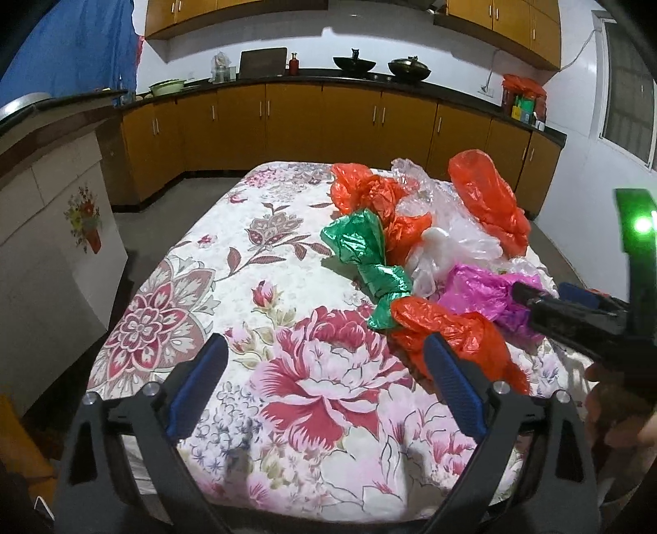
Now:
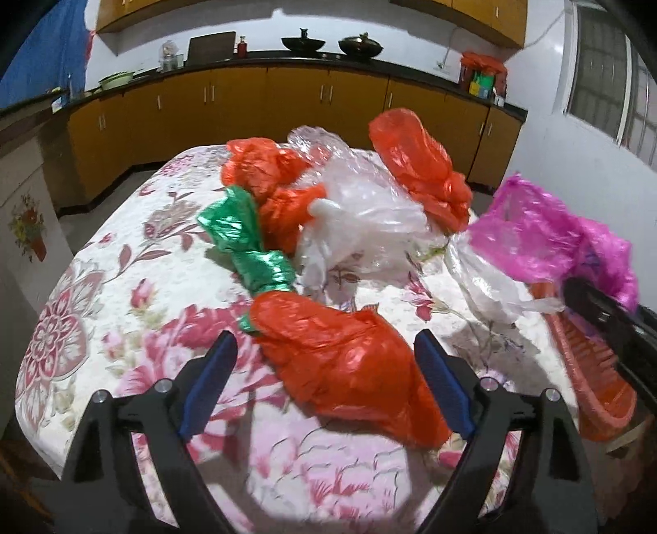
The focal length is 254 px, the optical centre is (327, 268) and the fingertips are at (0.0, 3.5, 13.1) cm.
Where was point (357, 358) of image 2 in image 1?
[476, 343]
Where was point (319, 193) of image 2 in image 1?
[430, 221]
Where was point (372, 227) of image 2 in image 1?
[467, 253]
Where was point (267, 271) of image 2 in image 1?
[393, 282]
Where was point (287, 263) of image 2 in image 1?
[407, 276]
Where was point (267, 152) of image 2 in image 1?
[387, 183]
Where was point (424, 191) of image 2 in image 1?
[494, 222]
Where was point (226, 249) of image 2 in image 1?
[351, 261]
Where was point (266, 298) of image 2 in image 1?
[404, 301]
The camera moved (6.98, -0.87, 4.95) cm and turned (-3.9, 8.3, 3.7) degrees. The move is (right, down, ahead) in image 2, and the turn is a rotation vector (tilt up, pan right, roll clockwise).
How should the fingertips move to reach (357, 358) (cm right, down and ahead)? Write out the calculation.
Same point in image 1: (476, 343)
Lens distortion: too large to triangulate
Estimated depth: about 11.7 cm
Right of the camera: about 1.5 cm
Down from the camera: about 4.3 cm
Offset = (right, down, depth) - fingertips = (1.5, 4.3, 11.7) - (0.0, 3.5, 13.1) = (1.5, 0.8, -1.4) cm
Between the fingers? yes
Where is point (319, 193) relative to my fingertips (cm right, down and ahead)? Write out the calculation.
Same point in image 1: (430, 221)
Lens distortion: too large to triangulate
Estimated depth: about 18.6 cm
Right of the camera: about -0.6 cm
Down from the camera: about -5.7 cm
Offset = (right, down, depth) - fingertips = (-0.6, -5.7, 18.6) - (0.0, 3.5, 13.1) = (-0.6, -9.2, 5.5) cm
Between the fingers? no
